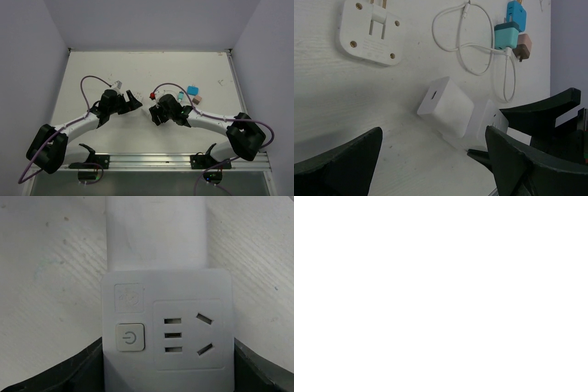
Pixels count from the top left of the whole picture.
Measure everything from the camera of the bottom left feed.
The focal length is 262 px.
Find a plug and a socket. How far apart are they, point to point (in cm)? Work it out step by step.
Plug: pixel (155, 216), depth ≈ 13.0 cm
Socket: pixel (165, 339), depth ≈ 11.5 cm
Offset in the image plane ≈ 6.0 cm
Depth offset = 13.0 − 11.5 = 1.5 cm
Total distance = √(offset in the image plane² + depth offset²) = √(6.0² + 1.5²) = 6.2 cm
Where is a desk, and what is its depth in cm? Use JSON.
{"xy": [21, 246], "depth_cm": 19.6}
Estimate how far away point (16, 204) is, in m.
0.191
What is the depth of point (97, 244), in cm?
18.9
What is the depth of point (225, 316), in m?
0.115
